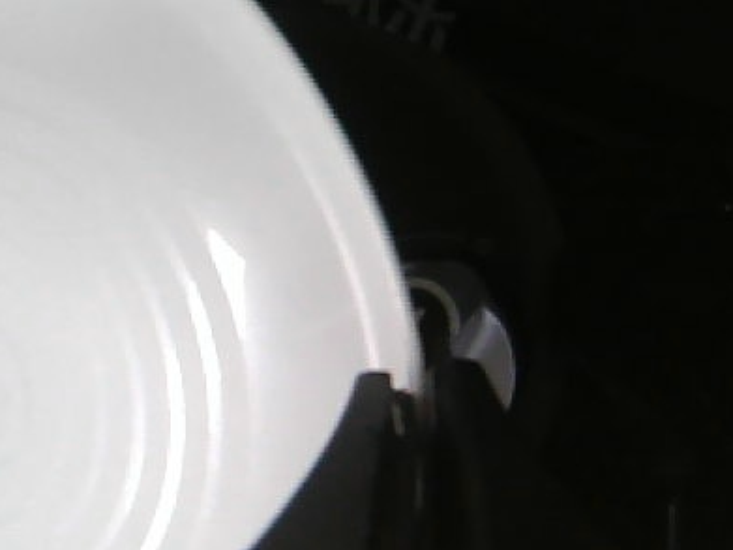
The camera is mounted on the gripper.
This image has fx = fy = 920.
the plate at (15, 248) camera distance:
15.4 cm
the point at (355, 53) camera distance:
19.6 cm
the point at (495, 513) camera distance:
8.1 cm
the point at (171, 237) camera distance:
14.6 cm
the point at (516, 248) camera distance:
19.1 cm
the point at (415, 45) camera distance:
19.2 cm
